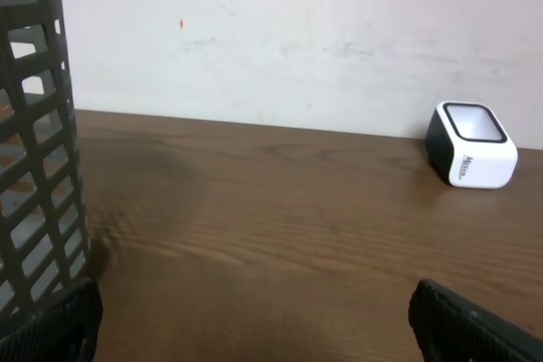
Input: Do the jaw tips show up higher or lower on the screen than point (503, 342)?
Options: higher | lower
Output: higher
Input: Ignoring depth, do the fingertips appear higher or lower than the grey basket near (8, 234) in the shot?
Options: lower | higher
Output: lower
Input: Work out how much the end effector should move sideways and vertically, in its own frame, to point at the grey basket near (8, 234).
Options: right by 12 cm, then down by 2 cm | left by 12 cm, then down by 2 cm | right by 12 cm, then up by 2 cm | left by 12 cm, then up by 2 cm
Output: left by 12 cm, then down by 2 cm
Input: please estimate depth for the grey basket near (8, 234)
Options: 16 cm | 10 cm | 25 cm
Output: 16 cm
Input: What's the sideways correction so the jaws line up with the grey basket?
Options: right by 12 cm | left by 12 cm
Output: left by 12 cm
